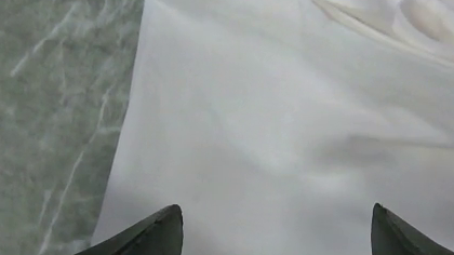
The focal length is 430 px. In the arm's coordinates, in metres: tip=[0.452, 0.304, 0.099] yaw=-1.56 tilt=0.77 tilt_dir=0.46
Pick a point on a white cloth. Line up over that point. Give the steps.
White cloth: at (416, 59)
Spot straight below the gripper: (338, 172)
Gap right in the image ≈ 0.037 m
Gap up in the image ≈ 0.056 m
Image right, in the arm's axes = (cos(yaw), sin(yaw)) = (cos(-1.56), sin(-1.56)) = (0.011, -1.000)
Image up, in the arm's axes = (-sin(yaw), cos(yaw)) = (1.000, 0.011)
Move = gap right * image right + gap up * image up = 0.037 * (0.011, -1.000) + 0.056 * (1.000, 0.011) = (0.056, -0.036) m
Target = tip + move = (0.452, 0.304) + (0.056, -0.036) = (0.508, 0.268) m
Distance to move = sqrt(0.056^2 + (-0.036)^2) = 0.067 m
Lined up already (within 0.02 m)? 0.067 >= 0.02, so no
